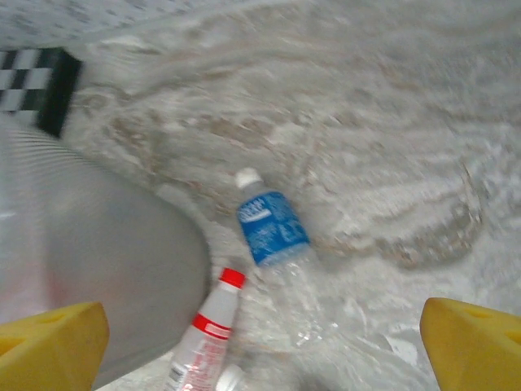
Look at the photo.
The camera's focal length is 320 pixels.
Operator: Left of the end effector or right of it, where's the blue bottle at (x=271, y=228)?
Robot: right
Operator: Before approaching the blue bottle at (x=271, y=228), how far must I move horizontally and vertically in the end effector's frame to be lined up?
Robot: 11 millimetres right, then 107 millimetres down
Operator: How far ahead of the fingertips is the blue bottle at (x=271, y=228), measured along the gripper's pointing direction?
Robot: 228 millimetres
